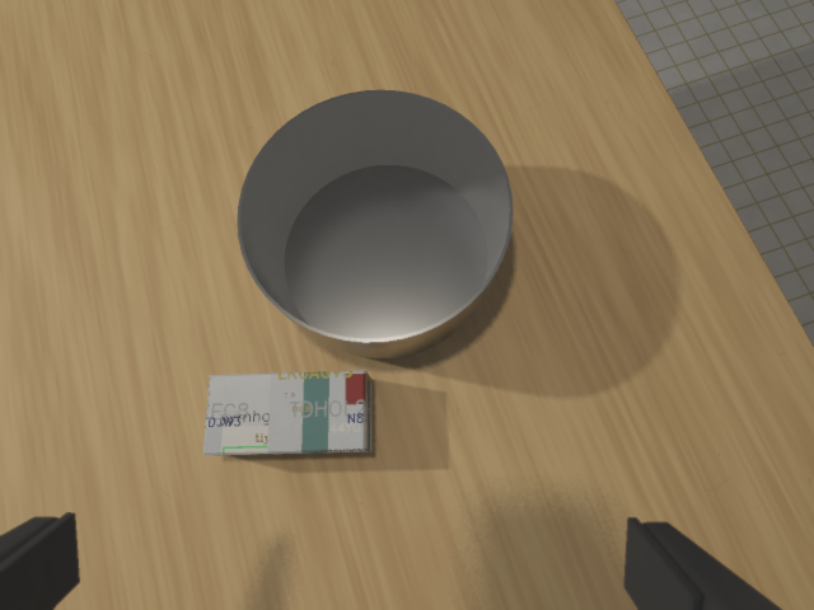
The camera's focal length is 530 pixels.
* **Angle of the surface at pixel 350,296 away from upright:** 90°
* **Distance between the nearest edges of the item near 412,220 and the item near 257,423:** 7 millimetres
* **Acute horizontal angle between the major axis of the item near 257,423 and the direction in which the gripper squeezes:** 2°
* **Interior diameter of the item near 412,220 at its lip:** 107 millimetres
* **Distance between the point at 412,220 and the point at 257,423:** 121 millimetres
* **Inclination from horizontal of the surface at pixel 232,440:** 0°
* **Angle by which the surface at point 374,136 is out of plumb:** 4°
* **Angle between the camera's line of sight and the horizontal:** 74°
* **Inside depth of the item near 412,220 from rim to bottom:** 52 millimetres
